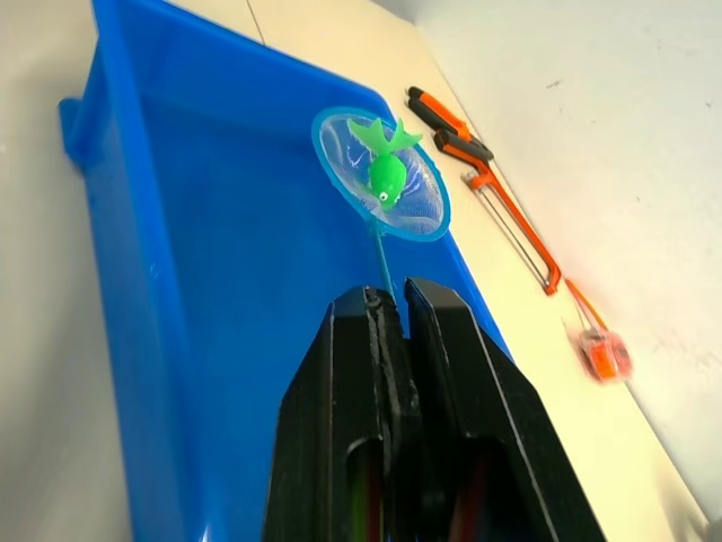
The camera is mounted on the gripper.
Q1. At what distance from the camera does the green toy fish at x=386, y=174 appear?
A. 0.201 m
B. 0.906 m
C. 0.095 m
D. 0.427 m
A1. A

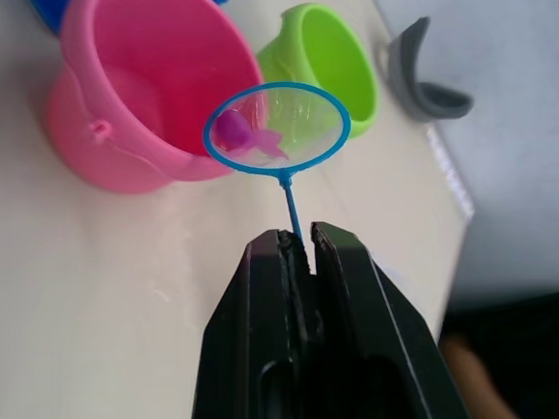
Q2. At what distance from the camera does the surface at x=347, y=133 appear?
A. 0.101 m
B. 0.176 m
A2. B

